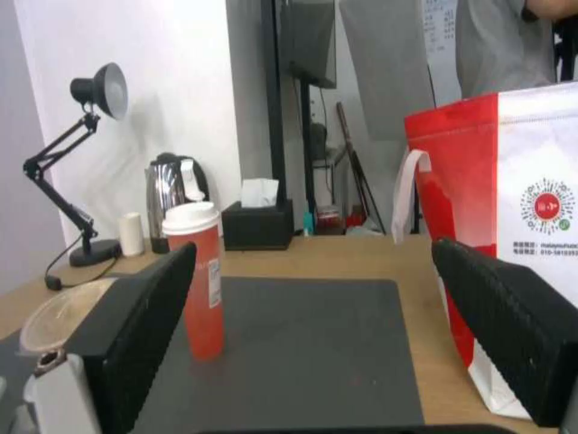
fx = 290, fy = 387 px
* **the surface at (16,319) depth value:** 26.2 inches
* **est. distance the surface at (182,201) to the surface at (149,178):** 4.7 inches
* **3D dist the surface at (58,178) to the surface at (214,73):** 32.2 inches
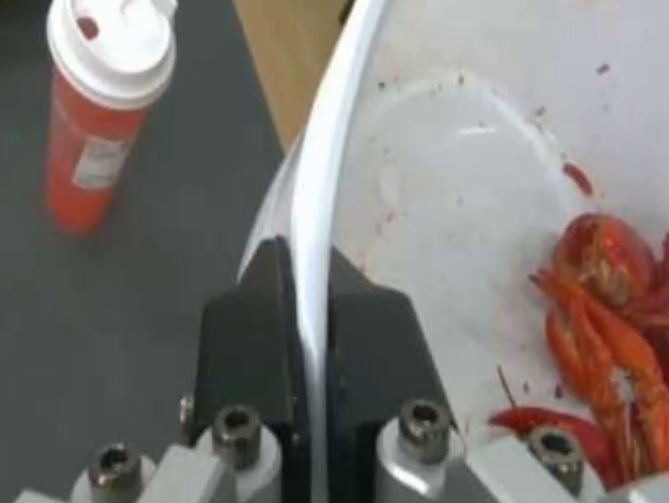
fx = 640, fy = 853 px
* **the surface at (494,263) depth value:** 9.0 inches
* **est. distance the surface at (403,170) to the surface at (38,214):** 17.3 inches
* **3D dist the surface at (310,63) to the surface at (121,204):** 12.2 inches
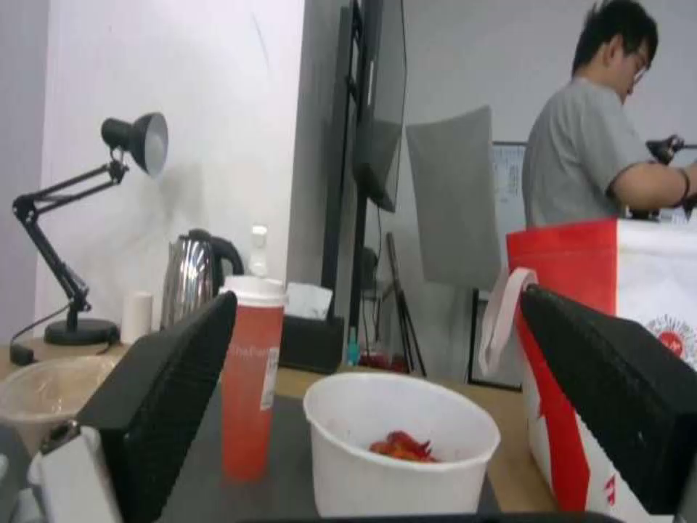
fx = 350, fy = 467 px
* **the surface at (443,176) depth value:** 73.6 inches
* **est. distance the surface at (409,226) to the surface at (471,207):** 64.6 inches
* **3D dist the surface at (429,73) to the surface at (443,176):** 78.7 inches
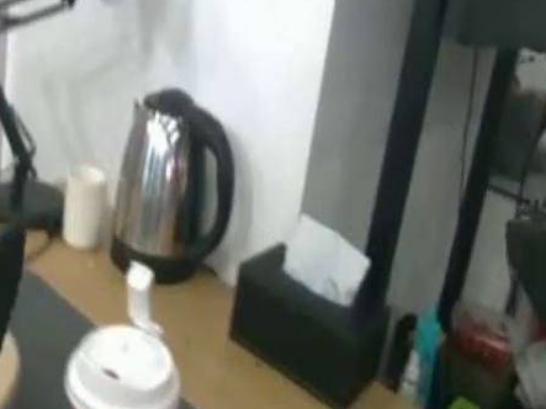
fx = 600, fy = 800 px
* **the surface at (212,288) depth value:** 41.8 inches
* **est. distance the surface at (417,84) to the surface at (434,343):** 17.1 inches
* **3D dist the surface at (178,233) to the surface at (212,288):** 4.0 inches
